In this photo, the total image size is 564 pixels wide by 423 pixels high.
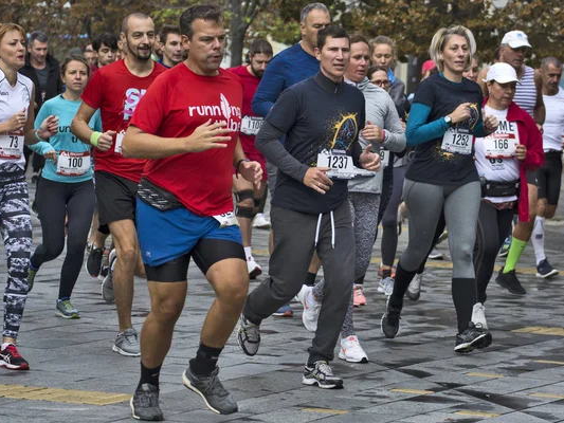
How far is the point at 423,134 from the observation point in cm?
1419

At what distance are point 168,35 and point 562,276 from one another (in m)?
5.58

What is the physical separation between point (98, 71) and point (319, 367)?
3157mm

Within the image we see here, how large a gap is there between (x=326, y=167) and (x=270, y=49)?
7.89m

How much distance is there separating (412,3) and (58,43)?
1549cm

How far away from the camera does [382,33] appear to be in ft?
135

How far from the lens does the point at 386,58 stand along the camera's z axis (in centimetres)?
1916

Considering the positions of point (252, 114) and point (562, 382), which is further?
point (252, 114)

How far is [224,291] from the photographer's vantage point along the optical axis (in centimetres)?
1061

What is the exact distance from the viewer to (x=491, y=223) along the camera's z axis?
1596cm

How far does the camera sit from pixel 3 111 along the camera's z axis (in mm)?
13459

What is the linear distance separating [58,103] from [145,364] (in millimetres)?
6175

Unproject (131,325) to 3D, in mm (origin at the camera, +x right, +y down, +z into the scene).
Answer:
(-915, 693, 14227)

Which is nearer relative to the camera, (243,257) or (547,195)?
(243,257)

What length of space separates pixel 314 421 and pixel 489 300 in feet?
25.7

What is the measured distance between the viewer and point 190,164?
10869 mm

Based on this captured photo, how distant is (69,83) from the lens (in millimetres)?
16622

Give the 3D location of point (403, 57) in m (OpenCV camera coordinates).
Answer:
(2.27, -2.88, 43.66)

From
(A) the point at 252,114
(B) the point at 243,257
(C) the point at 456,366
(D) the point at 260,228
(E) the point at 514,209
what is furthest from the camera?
(D) the point at 260,228

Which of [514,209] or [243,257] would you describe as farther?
[514,209]

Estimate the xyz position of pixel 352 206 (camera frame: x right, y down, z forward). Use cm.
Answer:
(45, -3, 1480)

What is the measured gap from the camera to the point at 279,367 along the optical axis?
1300 centimetres

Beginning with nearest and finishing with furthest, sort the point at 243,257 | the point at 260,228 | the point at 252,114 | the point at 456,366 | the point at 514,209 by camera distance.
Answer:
the point at 243,257
the point at 456,366
the point at 514,209
the point at 252,114
the point at 260,228
